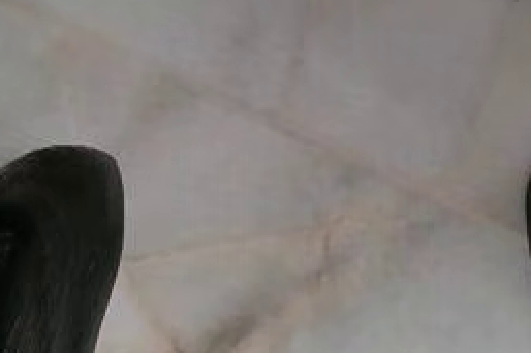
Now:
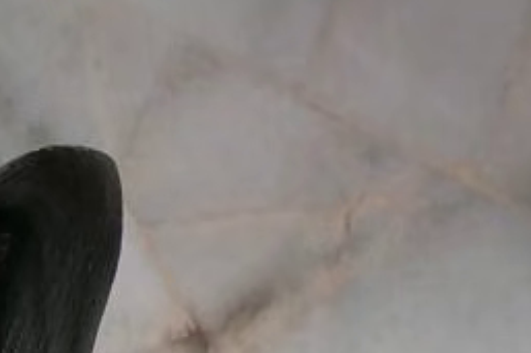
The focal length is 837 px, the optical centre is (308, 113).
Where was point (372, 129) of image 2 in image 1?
[347, 153]
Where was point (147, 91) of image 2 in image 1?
[121, 123]
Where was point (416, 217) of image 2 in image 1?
[393, 240]
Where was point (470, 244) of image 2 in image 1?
[447, 264]
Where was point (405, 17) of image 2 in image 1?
[376, 42]
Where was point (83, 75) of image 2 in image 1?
[56, 109]
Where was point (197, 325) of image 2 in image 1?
out of view
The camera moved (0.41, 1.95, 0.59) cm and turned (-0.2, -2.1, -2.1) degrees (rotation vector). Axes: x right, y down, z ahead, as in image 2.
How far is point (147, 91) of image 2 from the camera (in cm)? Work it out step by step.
Same point in image 1: (121, 123)
Lens distortion: small
Without the rotation = (121, 123) rotated by (0.2, 2.1, 2.1) degrees = (153, 114)
Disparity in y = 114 - 91 = 23 px
Pixels from centre = 114 - 113 = 1 px
Depth = (focal length × move down - pixels from centre × move ahead) / disparity = (837 × 1.95 - 1 × 0.59) / 23 = (1632.15 - 0.59) / 23 = 1631.56 / 23 = 70.9 cm
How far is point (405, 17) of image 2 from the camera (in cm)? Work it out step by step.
Same point in image 1: (376, 42)
Lens distortion: small
Without the rotation = (376, 42) rotated by (0.2, 2.1, 2.1) degrees = (410, 42)
Disparity in y = 42 - 17 = 25 px
Pixels from centre = 42 - 113 = -71 px
Depth = (focal length × move down - pixels from centre × move ahead) / disparity = (837 × 1.95 - (-71) × 0.59) / 25 = (1632.15 - (-41.89)) / 25 = 1674.04 / 25 = 67.0 cm
